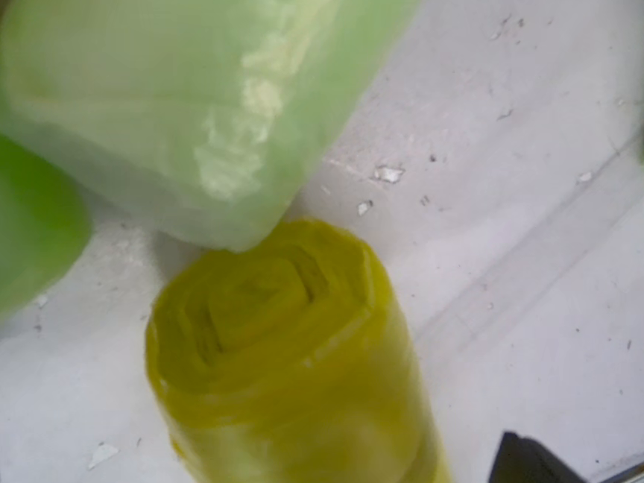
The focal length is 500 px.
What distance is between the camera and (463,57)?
113 millimetres

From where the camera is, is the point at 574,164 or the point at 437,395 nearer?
the point at 574,164

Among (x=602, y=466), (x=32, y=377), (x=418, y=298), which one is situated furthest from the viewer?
(x=602, y=466)

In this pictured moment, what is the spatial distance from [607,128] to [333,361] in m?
0.096

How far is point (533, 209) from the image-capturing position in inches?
5.44

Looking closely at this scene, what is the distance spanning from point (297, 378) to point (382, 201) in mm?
52

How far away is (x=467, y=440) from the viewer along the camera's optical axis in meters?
0.172

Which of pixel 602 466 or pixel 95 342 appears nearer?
pixel 95 342

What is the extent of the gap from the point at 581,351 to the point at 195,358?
0.129 m

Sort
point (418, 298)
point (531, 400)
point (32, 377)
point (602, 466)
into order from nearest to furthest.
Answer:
point (32, 377) < point (418, 298) < point (531, 400) < point (602, 466)

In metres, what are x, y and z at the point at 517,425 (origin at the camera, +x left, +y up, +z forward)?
(-0.061, -0.054, 0.175)

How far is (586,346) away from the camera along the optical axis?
0.168m

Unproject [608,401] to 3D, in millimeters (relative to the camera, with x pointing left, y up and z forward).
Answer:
(-93, -48, 184)

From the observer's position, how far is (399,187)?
0.405 ft

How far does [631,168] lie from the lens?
0.142m

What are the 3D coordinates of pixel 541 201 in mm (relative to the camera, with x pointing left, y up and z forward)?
(-56, 11, 138)

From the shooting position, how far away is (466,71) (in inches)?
4.52

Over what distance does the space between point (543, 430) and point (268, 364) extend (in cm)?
12.9

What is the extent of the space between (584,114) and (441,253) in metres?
0.048

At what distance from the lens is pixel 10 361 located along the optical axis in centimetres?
11.4

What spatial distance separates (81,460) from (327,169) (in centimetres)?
9.6

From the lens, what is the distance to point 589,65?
124 mm
